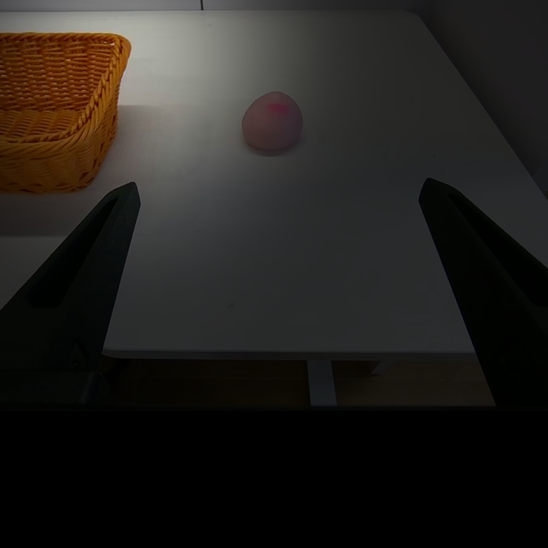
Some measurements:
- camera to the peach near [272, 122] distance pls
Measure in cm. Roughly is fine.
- 36 cm
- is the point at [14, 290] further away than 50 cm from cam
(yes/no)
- no
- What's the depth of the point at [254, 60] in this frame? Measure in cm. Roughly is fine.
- 52 cm
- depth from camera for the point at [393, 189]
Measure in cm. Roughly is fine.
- 36 cm
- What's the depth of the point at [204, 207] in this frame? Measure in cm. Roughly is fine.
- 33 cm
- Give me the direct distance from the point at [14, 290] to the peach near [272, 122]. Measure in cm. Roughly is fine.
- 26 cm
